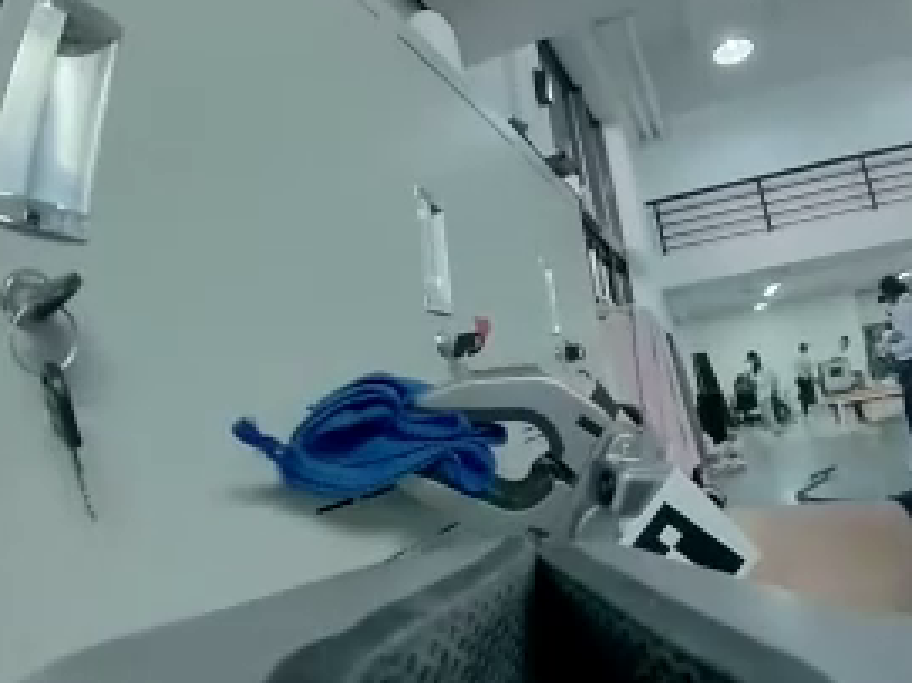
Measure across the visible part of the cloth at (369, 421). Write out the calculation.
Actual span ≈ 6.0 cm
Edges: (367, 378), (373, 496)
Span in pixels = √((373 - 367)² + (496 - 378)²) = 118 px
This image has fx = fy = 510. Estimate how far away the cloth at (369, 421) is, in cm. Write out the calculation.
Distance = focal length × actual span / span in pixels = 510 × 6.0 / 118 = 25.9 cm
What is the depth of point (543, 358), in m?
0.61
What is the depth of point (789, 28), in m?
4.72
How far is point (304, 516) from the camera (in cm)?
23.5
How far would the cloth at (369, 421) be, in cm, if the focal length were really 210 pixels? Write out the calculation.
Distance = focal length × actual span / span in pixels = 210 × 6.0 / 118 = 10.7 cm
